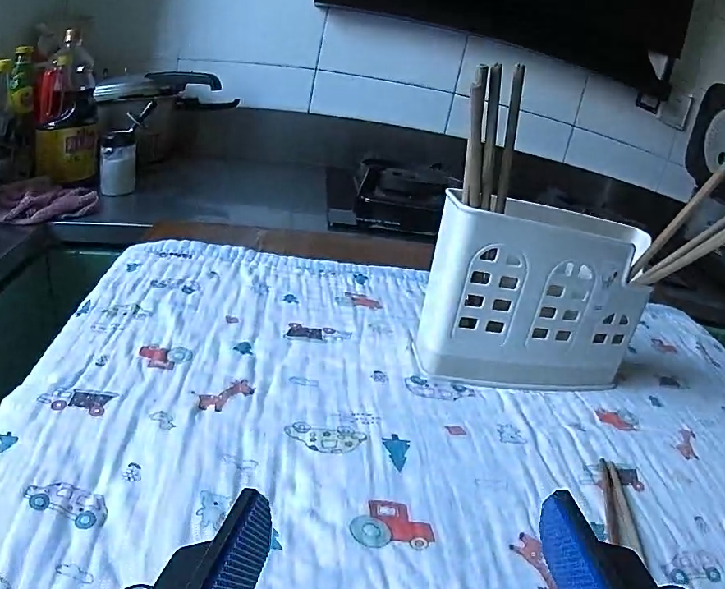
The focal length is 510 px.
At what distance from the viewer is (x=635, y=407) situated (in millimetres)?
403

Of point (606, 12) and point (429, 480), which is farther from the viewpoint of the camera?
point (606, 12)

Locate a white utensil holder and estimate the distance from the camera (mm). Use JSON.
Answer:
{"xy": [533, 299], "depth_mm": 374}

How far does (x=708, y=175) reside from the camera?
1084 millimetres

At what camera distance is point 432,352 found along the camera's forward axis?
1.313 ft

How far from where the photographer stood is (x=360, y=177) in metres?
0.93

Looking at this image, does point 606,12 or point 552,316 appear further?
point 606,12

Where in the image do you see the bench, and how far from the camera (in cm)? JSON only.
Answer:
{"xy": [319, 414], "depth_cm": 33.7}

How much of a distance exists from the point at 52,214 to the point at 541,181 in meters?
1.09

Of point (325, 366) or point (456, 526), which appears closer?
point (456, 526)

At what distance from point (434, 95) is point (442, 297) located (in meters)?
0.91

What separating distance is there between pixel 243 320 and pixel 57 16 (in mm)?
1041

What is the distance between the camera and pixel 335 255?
2.038 feet

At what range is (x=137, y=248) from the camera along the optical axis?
559mm

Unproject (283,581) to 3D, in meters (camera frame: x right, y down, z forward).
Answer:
(-0.041, 0.136, 0.214)

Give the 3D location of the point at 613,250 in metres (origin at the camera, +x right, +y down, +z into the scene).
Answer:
(0.193, -0.040, 0.360)

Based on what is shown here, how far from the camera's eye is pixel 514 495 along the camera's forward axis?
28.8cm

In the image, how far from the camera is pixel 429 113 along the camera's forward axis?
1.17m

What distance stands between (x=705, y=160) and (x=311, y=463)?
1277 mm
